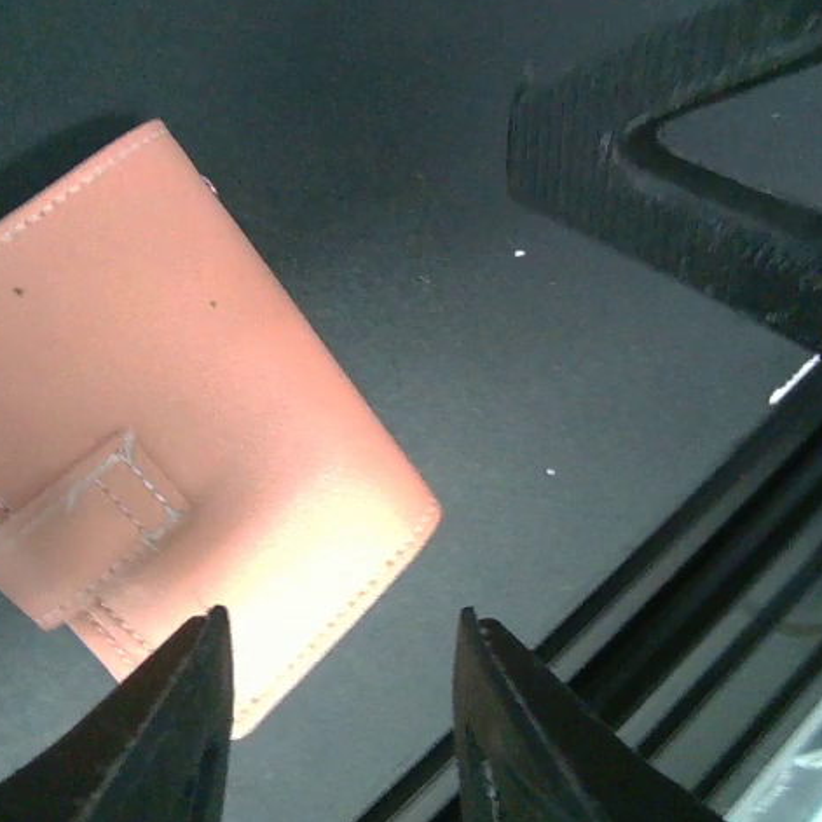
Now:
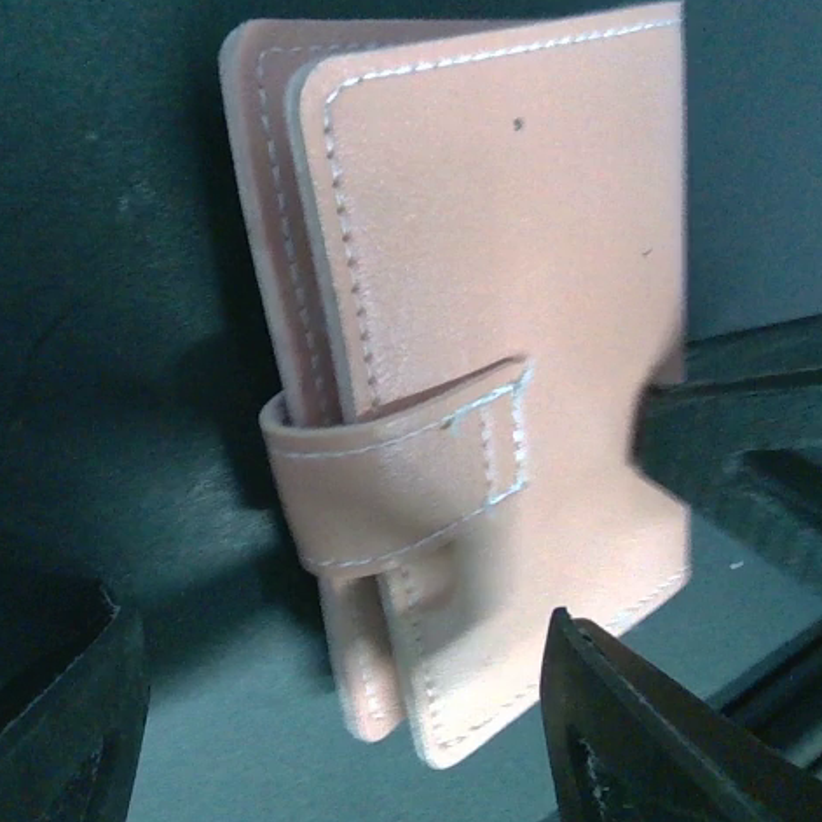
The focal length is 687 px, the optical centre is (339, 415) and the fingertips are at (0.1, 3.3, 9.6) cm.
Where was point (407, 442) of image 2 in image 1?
[35, 527]
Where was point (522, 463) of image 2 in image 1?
[167, 500]
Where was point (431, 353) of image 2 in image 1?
[35, 466]
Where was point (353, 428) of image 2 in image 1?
out of view
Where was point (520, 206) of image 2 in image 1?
[56, 339]
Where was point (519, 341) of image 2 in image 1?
[112, 417]
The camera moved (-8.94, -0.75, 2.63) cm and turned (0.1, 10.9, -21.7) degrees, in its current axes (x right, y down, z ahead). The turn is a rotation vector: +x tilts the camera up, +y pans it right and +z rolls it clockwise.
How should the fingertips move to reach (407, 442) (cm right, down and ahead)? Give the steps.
In image 1: (35, 527)
Lens distortion: small
With the camera's turn undone = (35, 527) rotated by (-0.1, -10.9, 21.7) degrees = (-159, 380)
Parallax in x = -159 - 407 = -566 px
Pixels from centre = -159 - 339 = -498 px
Depth = (focal length * move right - pixels from centre * move ahead) / parallax = (687 * (-8.94) - (-498) * 2.63) / (-566) = (-6141.78 - (-1309.74)) / (-566) = -4832.04 / (-566) = 8.5 cm
Right of the camera = (x - centre x) * depth / focal length = (407 - 339) * 8.5 / 687 = 0.8 cm
Down from the camera = (y - centre y) * depth / focal length = (442 - 415) * 8.5 / 687 = 0.3 cm
Offset = (right, down, depth) - fingertips = (0.8, 0.3, 8.5) - (0.1, 3.3, 9.6) = (0.7, -3.0, -1.1) cm
Would the fingertips close on that exact spot? no
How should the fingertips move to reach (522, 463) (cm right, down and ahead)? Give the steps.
In image 1: (167, 500)
Lens distortion: small
With the camera's turn undone = (167, 500) rotated by (-0.1, -10.9, 21.7) degrees = (1, 407)
Parallax in x = 1 - 522 = -521 px
Pixels from centre = 1 - 339 = -338 px
Depth = (focal length * move right - pixels from centre * move ahead) / parallax = (687 * (-8.94) - (-338) * 2.63) / (-521) = (-6141.78 - (-888.94)) / (-521) = -5252.84 / (-521) = 10.1 cm
Right of the camera = (x - centre x) * depth / focal length = (522 - 339) * 10.1 / 687 = 2.7 cm
Down from the camera = (y - centre y) * depth / focal length = (463 - 415) * 10.1 / 687 = 0.7 cm
Offset = (right, down, depth) - fingertips = (2.7, 0.7, 10.1) - (0.1, 3.3, 9.6) = (2.6, -2.6, 0.5) cm
Would the fingertips close on that exact spot? no
